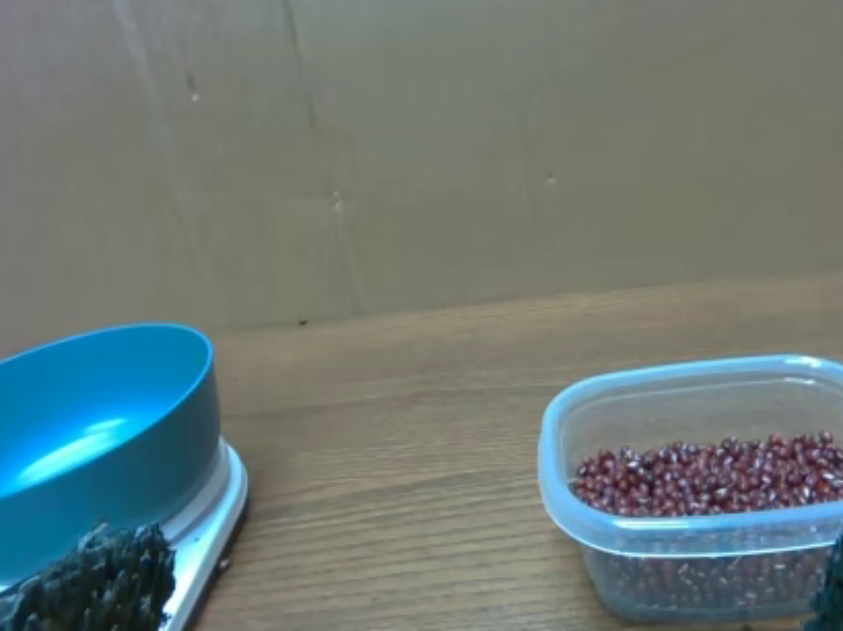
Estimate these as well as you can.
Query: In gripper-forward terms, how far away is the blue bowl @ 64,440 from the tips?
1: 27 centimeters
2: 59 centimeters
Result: 1
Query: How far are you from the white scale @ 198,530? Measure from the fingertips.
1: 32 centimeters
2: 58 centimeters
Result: 1
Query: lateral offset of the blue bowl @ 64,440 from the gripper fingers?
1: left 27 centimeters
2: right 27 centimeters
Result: 1
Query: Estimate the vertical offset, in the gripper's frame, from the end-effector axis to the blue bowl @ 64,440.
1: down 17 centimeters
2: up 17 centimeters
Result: 1
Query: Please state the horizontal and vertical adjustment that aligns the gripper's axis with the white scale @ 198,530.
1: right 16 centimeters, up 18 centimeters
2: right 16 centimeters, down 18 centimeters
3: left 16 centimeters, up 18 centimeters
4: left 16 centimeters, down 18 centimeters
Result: 4
